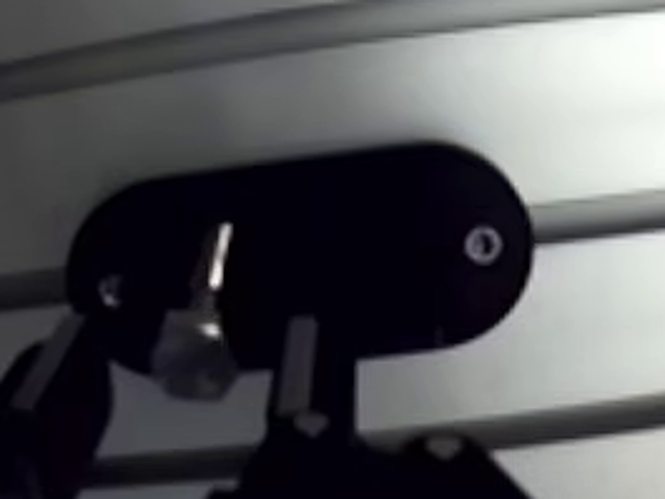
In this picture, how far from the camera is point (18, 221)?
About 21.9 centimeters from the camera.

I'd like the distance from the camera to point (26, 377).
15.5 centimeters from the camera.

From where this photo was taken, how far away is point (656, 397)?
Around 22.8 centimeters.

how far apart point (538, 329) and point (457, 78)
6.0 centimeters or so.

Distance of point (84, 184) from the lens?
The depth is 21.6 centimeters.

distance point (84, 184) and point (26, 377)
Roughly 7.1 centimeters.

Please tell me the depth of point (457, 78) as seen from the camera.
I'd say 20.5 centimeters.

